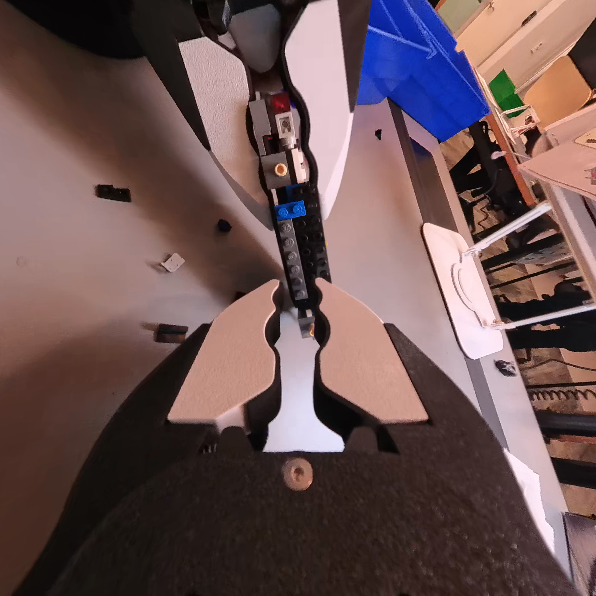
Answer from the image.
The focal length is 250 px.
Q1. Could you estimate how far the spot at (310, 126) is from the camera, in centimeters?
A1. Around 12.5 cm.

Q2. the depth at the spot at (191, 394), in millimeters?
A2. Around 69 mm.

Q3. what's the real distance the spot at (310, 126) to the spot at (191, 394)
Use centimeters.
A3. Around 13.1 cm.

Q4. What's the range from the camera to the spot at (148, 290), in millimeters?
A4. Around 157 mm.

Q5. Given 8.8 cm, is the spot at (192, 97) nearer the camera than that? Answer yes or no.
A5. No.

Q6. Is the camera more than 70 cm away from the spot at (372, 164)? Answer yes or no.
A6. No.

